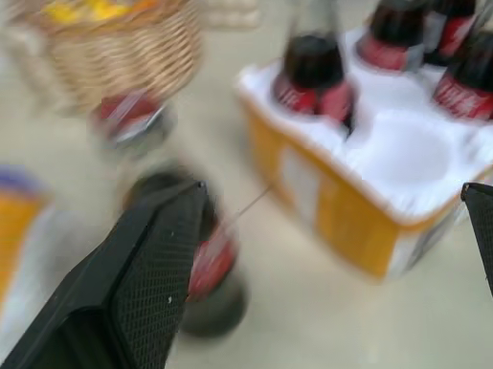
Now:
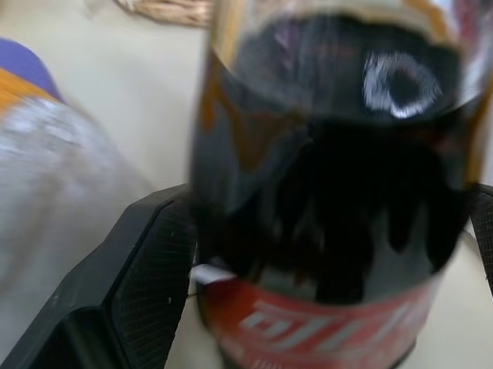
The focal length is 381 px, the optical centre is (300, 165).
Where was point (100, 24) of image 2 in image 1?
[43, 127]
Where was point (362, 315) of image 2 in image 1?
[194, 272]
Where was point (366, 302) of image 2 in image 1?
[194, 267]
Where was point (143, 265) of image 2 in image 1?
on the gripper
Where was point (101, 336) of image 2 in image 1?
on the gripper
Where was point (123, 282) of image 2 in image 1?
on the gripper
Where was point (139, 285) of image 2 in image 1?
on the gripper
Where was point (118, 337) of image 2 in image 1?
on the gripper
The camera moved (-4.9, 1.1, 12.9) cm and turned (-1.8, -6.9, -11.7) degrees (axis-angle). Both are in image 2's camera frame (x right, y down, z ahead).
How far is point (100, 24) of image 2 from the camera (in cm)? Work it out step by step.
Same point in image 1: (43, 127)
Lens distortion: small
Corrected for the turn = (43, 127) rotated by (1.8, 6.9, 11.7) degrees = (117, 74)
Parallax in y = 74 - 24 = 50 px
Pixels from centre = 74 - 165 = -91 px
Depth = (focal length · move down - pixels from centre · move ahead) / parallax = (381 · 1.1 - (-91) · 12.9) / 50 = (419.1 - (-1173.9)) / 50 = 1593 / 50 = 31.9 cm
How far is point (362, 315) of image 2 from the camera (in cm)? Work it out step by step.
Same point in image 1: (194, 272)
Lens distortion: small
Corrected for the turn = (194, 272) rotated by (1.8, 6.9, 11.7) degrees = (225, 238)
Parallax in x = 225 - 362 = -137 px
Pixels from centre = 225 - 300 = -75 px
Depth = (focal length · move right - pixels from centre · move ahead) / parallax = (381 · (-4.9) - (-75) · 12.9) / (-137) = (-1866.9 - (-967.5)) / (-137) = -899.4 / (-137) = 6.6 cm
